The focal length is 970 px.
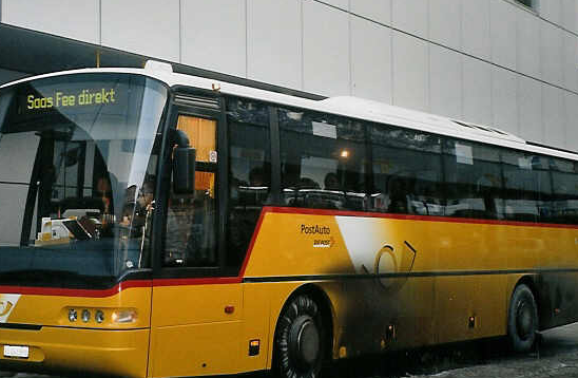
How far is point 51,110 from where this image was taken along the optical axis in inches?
344

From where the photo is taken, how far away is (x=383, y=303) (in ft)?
37.7

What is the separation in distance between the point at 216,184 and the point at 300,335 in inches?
77.7

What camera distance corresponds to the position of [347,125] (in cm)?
1117

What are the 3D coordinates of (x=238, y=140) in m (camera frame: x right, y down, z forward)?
(-0.49, -0.47, 9.38)

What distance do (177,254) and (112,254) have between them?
26.9 inches

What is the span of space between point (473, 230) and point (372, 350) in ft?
10.1

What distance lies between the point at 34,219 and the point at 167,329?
1539mm

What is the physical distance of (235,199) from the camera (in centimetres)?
924

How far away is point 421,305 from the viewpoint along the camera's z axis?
12.4 m

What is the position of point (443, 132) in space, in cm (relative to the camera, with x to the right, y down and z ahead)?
(208, -76, 1308)

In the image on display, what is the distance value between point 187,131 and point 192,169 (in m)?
0.58

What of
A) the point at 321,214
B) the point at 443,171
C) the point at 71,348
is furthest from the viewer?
the point at 443,171

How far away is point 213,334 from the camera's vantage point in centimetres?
884

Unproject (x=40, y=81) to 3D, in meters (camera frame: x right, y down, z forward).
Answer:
(-2.32, -1.00, 8.91)

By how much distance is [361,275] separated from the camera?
11.0 metres

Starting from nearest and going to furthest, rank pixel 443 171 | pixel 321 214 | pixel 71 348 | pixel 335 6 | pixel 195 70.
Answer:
pixel 71 348
pixel 321 214
pixel 443 171
pixel 195 70
pixel 335 6

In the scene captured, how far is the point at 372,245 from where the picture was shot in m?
11.3

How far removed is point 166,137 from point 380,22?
40.1 feet

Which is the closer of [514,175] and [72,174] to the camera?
[72,174]

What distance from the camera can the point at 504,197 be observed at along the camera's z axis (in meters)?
14.5

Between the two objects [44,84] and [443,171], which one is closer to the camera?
[44,84]

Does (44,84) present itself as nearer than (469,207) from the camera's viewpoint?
Yes
